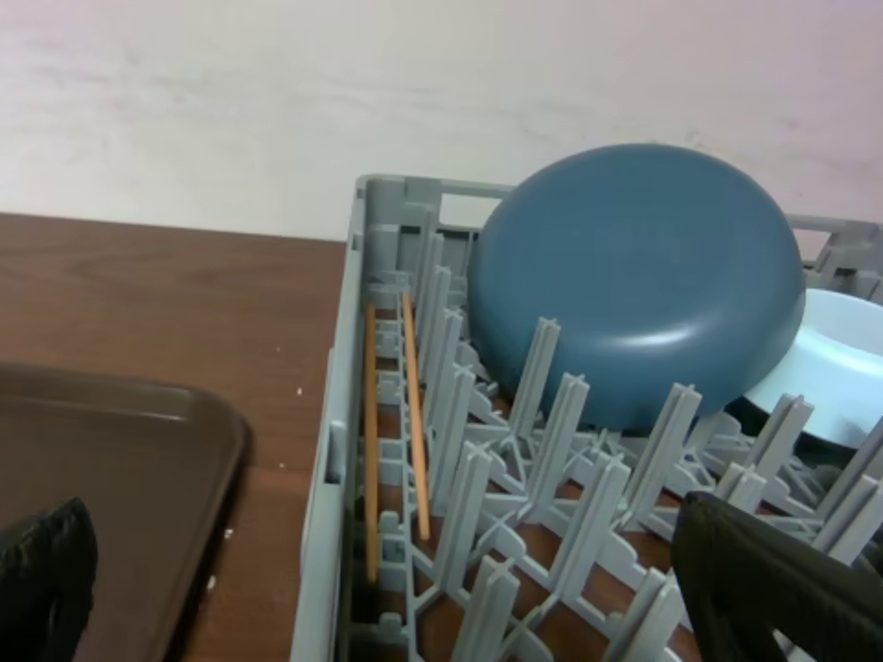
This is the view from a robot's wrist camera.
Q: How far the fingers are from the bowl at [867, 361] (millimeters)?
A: Straight-line range from the fingertips to the bowl at [867, 361]: 341mm.
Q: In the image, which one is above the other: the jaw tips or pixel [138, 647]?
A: The jaw tips appear above pixel [138, 647] in the image.
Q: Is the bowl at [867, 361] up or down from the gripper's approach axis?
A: In the gripper's frame, the vertical direction toward the bowl at [867, 361] is down.
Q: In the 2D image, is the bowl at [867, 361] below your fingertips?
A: No.
